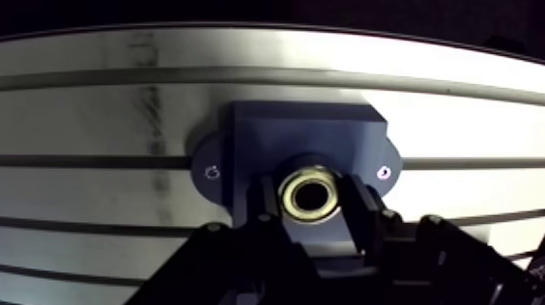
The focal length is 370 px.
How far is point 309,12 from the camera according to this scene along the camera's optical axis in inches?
6.84

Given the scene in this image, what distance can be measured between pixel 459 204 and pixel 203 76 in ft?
0.63

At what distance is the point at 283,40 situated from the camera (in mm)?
175

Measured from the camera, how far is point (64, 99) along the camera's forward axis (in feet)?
0.57

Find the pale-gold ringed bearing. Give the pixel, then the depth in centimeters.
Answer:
[290,195], 17.6 centimeters

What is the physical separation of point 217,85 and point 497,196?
216 mm

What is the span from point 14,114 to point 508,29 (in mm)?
300

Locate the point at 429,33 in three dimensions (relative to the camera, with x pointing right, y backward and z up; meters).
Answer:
(0.088, -0.185, 0.065)

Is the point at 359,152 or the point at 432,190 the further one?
the point at 432,190

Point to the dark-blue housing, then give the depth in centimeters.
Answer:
[301,132], 17.4 centimeters

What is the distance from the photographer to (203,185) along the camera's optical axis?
195mm

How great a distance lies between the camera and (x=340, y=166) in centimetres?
18.4

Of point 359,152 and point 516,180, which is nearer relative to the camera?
point 359,152

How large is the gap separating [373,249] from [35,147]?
7.38 inches

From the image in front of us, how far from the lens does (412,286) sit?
0.293 feet

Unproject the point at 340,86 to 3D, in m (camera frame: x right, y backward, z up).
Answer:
(0.036, -0.192, 0.035)

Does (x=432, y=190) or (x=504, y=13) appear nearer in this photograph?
(x=504, y=13)

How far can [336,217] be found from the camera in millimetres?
195

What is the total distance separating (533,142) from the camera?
0.731 ft
